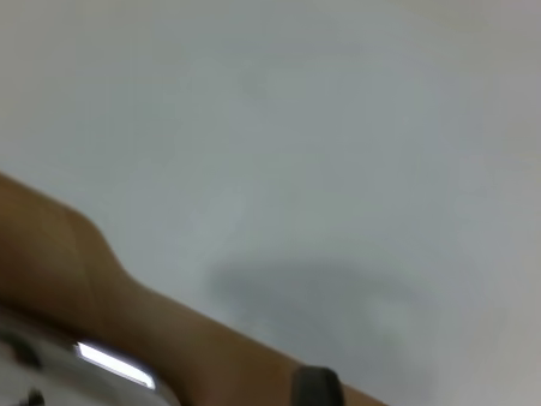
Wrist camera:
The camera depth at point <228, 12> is 514 millimetres.
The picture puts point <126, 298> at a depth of 492 millimetres.
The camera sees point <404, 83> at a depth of 522 millimetres.
